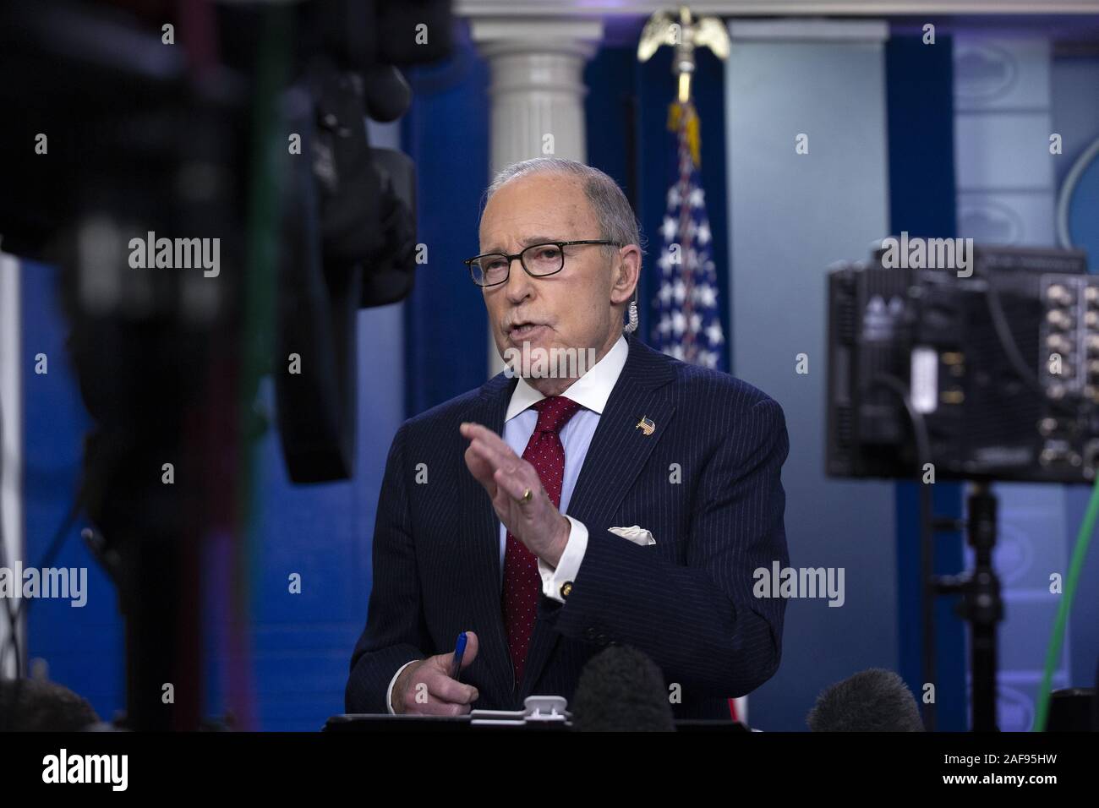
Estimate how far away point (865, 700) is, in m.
2.75
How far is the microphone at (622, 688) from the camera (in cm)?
244.0
